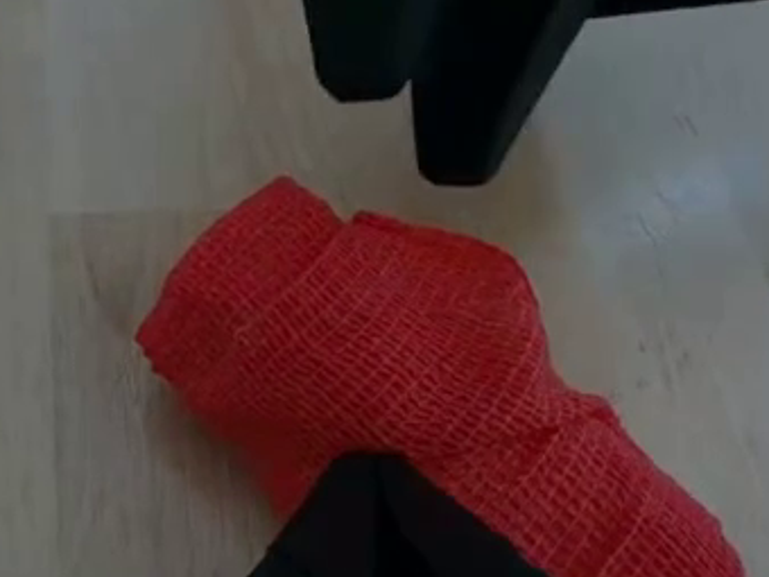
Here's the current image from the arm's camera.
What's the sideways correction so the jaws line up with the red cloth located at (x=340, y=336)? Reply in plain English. 0.4 centimeters to the left to line up with the red cloth.
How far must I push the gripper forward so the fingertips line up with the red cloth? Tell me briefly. Still 1.2 centimeters.
